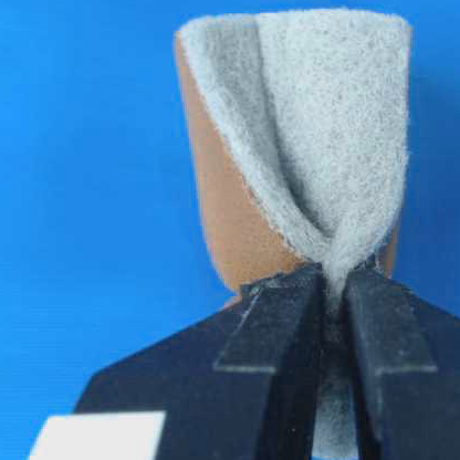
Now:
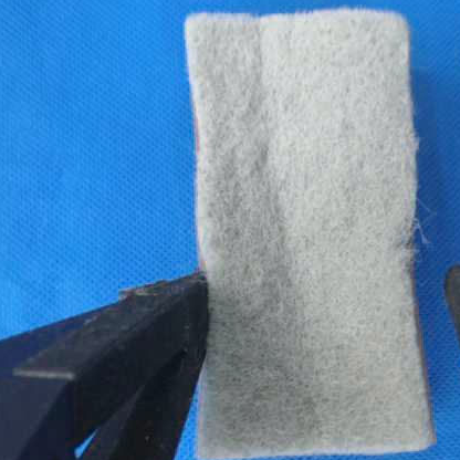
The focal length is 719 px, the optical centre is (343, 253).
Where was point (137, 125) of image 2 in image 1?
hidden
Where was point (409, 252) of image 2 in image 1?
moved
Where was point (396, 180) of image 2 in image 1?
moved
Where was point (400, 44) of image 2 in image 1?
moved
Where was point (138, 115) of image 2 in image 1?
hidden
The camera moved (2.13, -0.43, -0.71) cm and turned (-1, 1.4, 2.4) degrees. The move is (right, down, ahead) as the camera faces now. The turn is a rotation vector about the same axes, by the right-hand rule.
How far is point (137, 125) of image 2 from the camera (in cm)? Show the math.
In image 1: hidden, so can't triangulate
Depth ~ 19.8 cm
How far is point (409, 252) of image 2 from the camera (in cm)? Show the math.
In image 1: it moved, so can't triangulate
Depth ~ 16.9 cm
